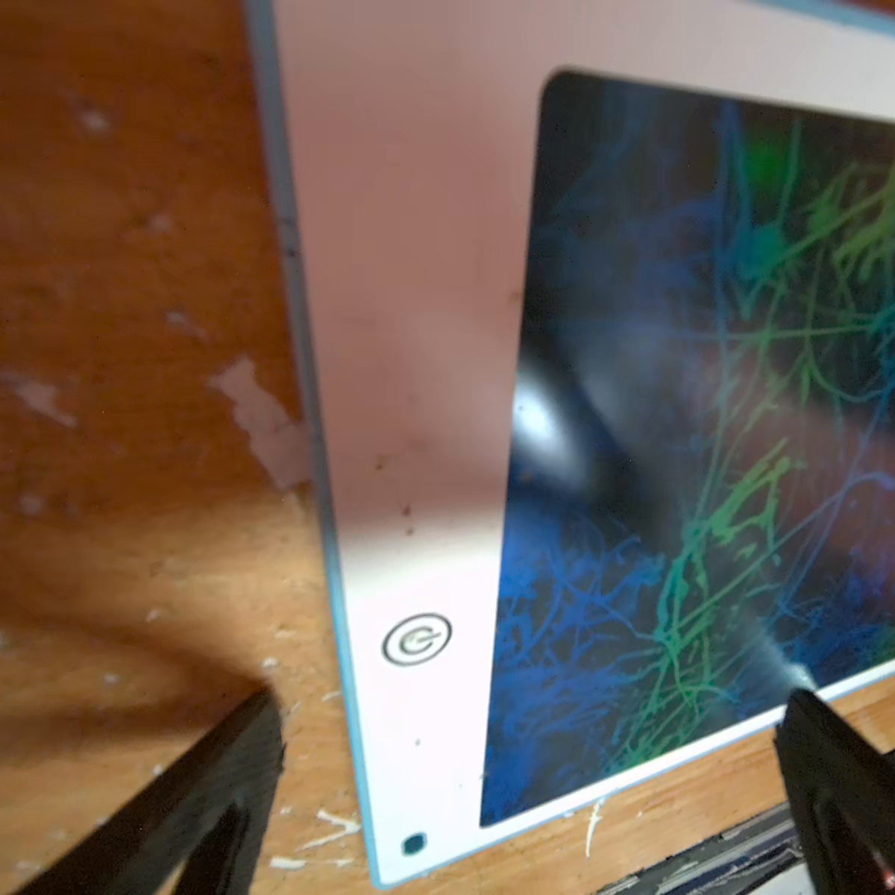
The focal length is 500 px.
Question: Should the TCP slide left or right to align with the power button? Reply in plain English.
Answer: In the photo, the power button is found to the left of the gripper.

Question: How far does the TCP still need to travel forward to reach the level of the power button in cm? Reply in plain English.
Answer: Looking down the gripper's axis, the fingertips are behind the power button by 0.6 centimetres.

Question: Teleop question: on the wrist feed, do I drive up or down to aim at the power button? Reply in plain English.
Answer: To aim directly at the power button, the end effector must shift, in its own camera frame, up.

